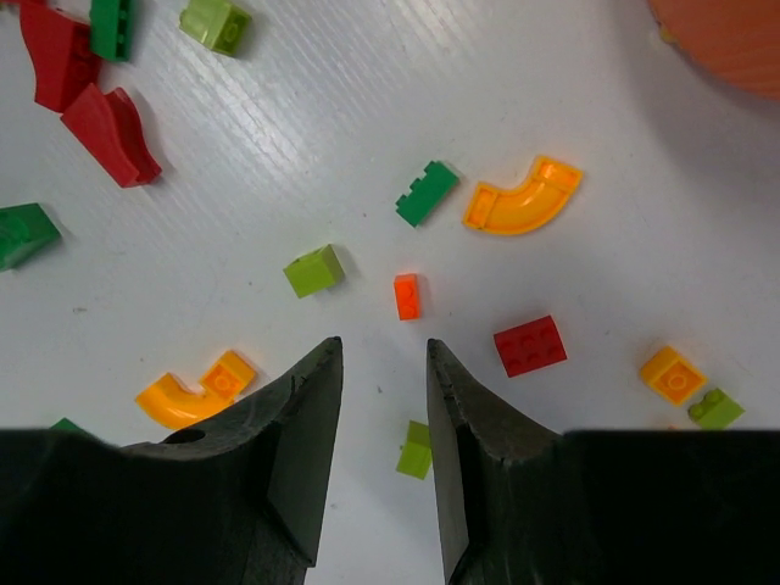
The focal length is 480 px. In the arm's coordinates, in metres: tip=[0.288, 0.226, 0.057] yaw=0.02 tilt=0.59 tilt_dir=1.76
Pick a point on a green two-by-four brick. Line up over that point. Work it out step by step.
Green two-by-four brick: at (429, 189)
Where the gripper would land: (397, 309)
Offset right in the image ≈ 0.012 m
Offset up in the image ≈ 0.045 m
Image right, in the arm's axes = (cos(yaw), sin(yaw)) = (cos(0.02), sin(0.02)) = (1.000, 0.020)
Image up, in the arm's axes = (-sin(yaw), cos(yaw)) = (-0.020, 1.000)
Move = offset right × image right + offset up × image up = 0.012 × (1.000, 0.020) + 0.045 × (-0.020, 1.000) = (0.011, 0.045) m
Goal = tip + move = (0.288, 0.226) + (0.011, 0.045) = (0.299, 0.271) m
Distance to move = √(0.011² + 0.045²) = 0.046 m
Lined up already (within 0.02 m)? 0.046 ≥ 0.02, so no
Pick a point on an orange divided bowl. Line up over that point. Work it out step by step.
Orange divided bowl: at (729, 37)
Where the gripper would land: (397, 309)
Offset right in the image ≈ 0.086 m
Offset up in the image ≈ 0.085 m
Image right, in the arm's axes = (cos(yaw), sin(yaw)) = (cos(0.02), sin(0.02)) = (1.000, 0.020)
Image up, in the arm's axes = (-sin(yaw), cos(yaw)) = (-0.020, 1.000)
Move = offset right × image right + offset up × image up = 0.086 × (1.000, 0.020) + 0.085 × (-0.020, 1.000) = (0.084, 0.087) m
Goal = tip + move = (0.288, 0.226) + (0.084, 0.087) = (0.372, 0.313) m
Distance to move = √(0.084² + 0.087²) = 0.121 m
Lined up already (within 0.02 m)? 0.121 ≥ 0.02, so no
